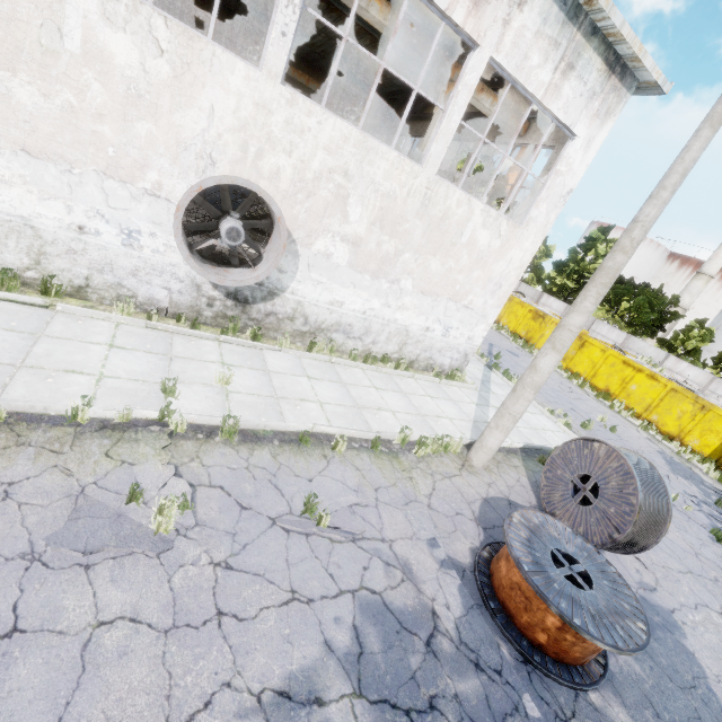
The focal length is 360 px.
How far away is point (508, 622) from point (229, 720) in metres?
3.73

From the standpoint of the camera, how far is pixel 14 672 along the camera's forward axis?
2770 millimetres

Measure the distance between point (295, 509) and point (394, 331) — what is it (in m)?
7.03

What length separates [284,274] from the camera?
353 inches

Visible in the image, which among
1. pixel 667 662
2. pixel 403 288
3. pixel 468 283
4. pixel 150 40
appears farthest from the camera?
pixel 468 283

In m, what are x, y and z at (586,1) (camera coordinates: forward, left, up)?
(8.15, -5.08, 8.11)

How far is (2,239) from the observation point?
6.64m

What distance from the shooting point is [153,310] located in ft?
27.1

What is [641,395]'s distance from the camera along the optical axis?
20312mm

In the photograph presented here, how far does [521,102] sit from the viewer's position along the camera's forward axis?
12.9 meters

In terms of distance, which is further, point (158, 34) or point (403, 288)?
point (403, 288)

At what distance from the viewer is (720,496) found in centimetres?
1302

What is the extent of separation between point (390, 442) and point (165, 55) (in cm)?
821

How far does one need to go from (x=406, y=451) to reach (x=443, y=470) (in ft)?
2.88

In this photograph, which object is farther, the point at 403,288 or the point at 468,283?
the point at 468,283

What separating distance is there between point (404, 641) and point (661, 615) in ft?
18.3

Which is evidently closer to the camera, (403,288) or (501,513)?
(501,513)

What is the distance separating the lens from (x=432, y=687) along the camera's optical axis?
3895mm

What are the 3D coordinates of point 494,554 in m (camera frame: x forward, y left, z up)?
(6.00, -2.22, -3.22)

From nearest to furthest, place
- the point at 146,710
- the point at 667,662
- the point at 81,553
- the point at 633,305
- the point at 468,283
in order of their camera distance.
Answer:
the point at 146,710 → the point at 81,553 → the point at 667,662 → the point at 468,283 → the point at 633,305

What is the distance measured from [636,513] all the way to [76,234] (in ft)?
37.6

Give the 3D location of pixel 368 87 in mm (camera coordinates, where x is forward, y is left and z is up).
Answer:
(21484, -436, 16281)

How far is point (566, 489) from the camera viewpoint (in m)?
7.50
